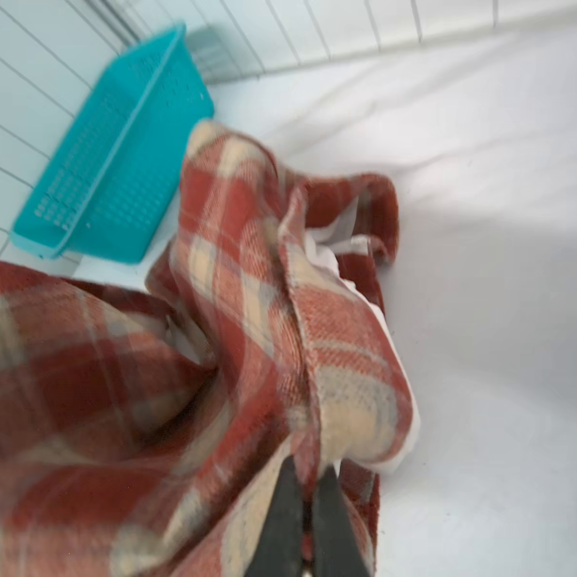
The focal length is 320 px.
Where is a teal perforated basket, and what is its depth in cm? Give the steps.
Position in the image: (118, 165)
Edge pixels: (72, 251), (185, 43)
Size in pixels = sqrt((185 - 72)**2 + (251 - 43)**2) = 237 px
True size ~ 30.0 cm
Depth = focal length * true size / size in pixels = 320 * 30.0 / 237 = 40.5 cm
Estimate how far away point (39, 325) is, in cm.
19.9
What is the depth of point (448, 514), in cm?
19.1
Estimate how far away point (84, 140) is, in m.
0.56
